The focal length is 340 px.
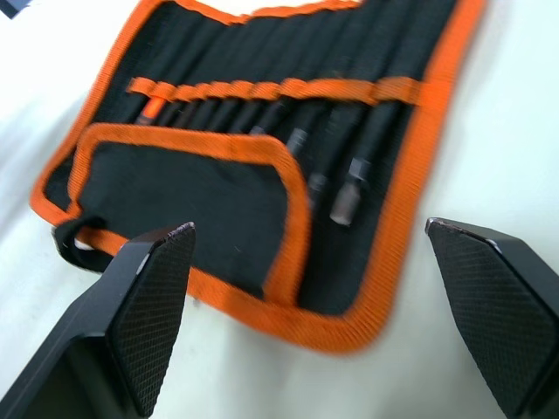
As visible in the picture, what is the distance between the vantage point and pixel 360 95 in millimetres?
128

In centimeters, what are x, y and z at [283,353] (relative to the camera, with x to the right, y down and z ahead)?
(0.1, 4.3, 10.1)

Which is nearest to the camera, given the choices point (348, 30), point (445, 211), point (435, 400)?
point (435, 400)

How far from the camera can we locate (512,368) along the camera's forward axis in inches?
2.62

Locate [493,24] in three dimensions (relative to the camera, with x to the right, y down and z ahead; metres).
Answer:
(0.081, -0.069, 0.127)

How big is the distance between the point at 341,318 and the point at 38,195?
204 mm

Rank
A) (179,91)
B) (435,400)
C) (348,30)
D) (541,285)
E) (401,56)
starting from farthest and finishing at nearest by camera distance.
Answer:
(179,91) → (348,30) → (401,56) → (435,400) → (541,285)

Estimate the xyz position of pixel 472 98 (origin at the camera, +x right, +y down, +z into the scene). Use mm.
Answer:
(66, -38, 116)

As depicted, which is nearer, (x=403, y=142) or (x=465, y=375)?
(x=465, y=375)

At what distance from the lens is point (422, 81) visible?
4.86 inches

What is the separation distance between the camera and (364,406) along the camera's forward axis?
0.287ft

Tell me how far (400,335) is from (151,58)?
0.731ft

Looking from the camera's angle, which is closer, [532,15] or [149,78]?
[532,15]

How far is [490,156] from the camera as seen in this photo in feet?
0.347

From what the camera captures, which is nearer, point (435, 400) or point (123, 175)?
point (435, 400)

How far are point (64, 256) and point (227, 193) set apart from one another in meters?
0.088

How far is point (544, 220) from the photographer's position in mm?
94

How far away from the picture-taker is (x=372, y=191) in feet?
0.369

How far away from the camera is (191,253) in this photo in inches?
3.83

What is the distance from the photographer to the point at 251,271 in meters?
0.116

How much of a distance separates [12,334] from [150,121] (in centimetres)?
12.4

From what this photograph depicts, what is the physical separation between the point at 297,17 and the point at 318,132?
93mm
